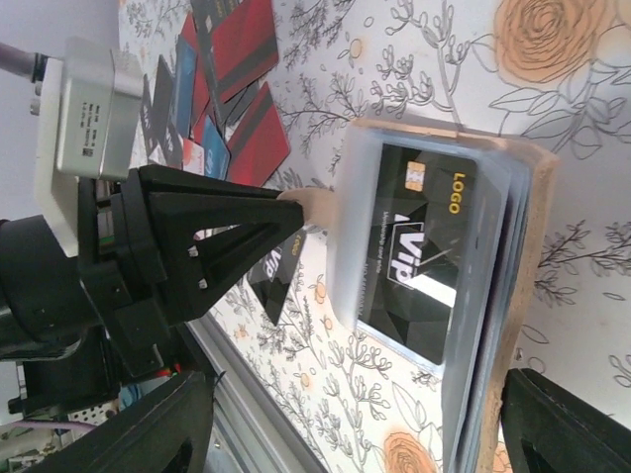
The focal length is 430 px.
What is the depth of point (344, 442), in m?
0.254
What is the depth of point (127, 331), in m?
0.173
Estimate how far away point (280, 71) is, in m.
0.261
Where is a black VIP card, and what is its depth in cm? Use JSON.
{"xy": [428, 178], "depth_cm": 16.5}
